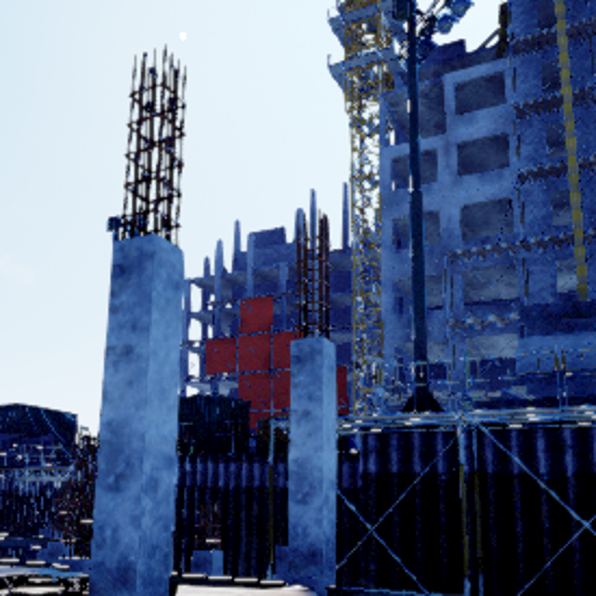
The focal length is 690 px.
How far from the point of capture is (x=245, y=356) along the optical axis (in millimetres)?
70655

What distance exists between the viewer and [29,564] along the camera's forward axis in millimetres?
13559

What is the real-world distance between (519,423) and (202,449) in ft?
52.4

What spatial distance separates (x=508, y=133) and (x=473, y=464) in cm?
3151

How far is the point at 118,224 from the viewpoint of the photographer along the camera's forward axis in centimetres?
3270

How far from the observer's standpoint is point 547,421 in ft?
47.1

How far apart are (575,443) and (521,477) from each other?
1.24 m

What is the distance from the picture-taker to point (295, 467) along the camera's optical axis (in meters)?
11.6

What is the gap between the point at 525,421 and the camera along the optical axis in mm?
14509

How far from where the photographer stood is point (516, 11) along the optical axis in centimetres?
4450

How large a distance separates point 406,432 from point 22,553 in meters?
34.1

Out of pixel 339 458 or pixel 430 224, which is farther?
pixel 430 224

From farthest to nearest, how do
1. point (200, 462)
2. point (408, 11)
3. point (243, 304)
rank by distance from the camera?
point (243, 304) > point (200, 462) > point (408, 11)

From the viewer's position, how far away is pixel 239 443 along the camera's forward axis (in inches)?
1147

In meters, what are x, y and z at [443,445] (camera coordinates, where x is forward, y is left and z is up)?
(15.14, -3.08, -3.24)

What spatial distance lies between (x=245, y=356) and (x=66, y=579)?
62363 mm

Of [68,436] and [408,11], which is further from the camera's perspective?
[68,436]

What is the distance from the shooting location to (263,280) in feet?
259

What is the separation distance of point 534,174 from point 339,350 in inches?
1435

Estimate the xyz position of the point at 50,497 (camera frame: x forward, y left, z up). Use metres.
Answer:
(43.40, 16.40, -13.23)

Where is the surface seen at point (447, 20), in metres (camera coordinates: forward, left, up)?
(19.09, -3.72, 7.02)

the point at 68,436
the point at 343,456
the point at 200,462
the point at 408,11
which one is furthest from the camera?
the point at 68,436

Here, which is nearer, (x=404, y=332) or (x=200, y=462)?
(x=200, y=462)
